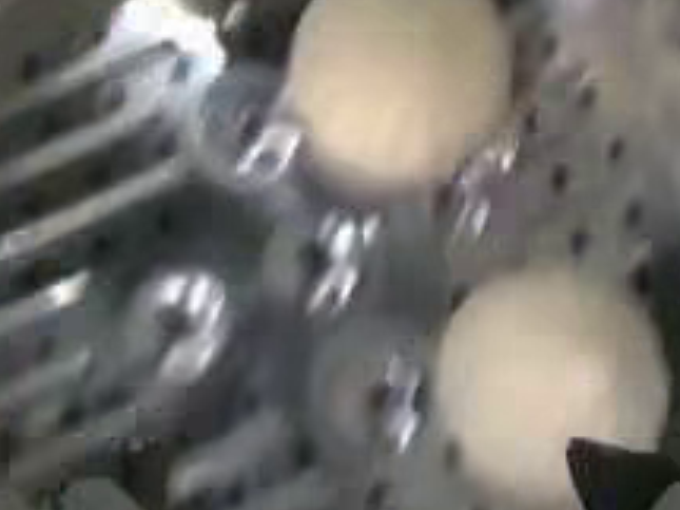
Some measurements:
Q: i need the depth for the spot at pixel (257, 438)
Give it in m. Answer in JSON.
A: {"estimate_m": 0.352}
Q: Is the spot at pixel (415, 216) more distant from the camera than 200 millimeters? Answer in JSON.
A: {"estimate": true}
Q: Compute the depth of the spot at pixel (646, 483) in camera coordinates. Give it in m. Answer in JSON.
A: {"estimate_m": 0.201}
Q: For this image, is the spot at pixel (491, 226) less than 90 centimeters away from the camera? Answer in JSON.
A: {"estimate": true}
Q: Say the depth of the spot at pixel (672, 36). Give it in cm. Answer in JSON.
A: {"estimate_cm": 34.6}
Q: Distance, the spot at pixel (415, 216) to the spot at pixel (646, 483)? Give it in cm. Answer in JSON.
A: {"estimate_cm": 18.1}
